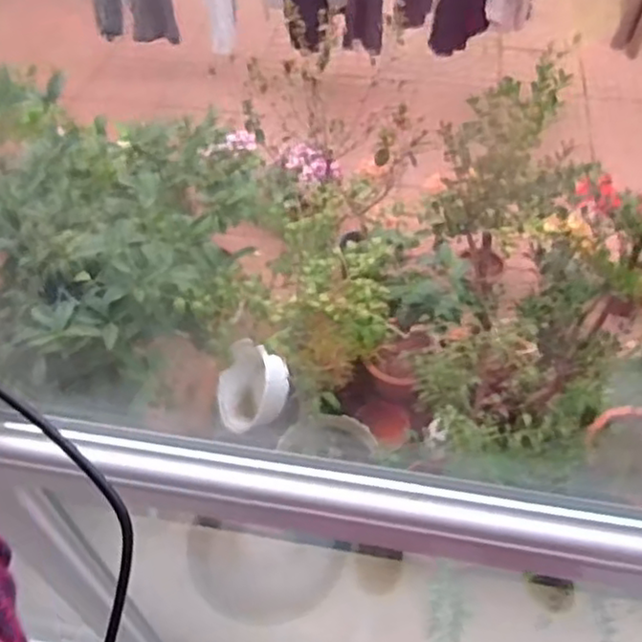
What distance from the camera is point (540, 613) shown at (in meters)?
1.569

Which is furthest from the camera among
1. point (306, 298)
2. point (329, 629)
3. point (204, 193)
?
point (204, 193)

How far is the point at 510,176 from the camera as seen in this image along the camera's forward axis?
1360 mm

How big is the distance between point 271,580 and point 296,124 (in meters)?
1.078

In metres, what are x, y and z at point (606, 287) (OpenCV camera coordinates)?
(0.577, -0.068, 1.382)

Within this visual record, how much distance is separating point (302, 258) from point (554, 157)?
1.783ft

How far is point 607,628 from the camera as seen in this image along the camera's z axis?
1.516 metres

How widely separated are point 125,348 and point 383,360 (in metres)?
1.098

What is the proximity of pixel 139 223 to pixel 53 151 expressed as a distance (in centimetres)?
25.0

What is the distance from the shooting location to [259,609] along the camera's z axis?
1.647 m

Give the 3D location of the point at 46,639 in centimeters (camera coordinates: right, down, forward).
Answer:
(-51.8, 60.0, 128.3)

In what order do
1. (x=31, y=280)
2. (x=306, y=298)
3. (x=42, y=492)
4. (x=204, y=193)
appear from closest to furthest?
(x=42, y=492) → (x=306, y=298) → (x=31, y=280) → (x=204, y=193)

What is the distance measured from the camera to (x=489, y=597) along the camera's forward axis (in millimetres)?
1602

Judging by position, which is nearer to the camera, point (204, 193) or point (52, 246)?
point (52, 246)

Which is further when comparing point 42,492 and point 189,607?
point 189,607

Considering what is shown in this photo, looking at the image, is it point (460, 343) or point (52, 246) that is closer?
point (52, 246)

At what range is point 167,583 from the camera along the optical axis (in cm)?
149.4

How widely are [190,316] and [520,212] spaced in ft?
2.344

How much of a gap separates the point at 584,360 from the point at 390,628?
754 millimetres

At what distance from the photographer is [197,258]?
4.874 ft

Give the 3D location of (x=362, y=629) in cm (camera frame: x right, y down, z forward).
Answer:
(9.4, 70.2, 155.6)

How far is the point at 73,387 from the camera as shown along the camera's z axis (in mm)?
1416

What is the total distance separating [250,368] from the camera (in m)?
2.199
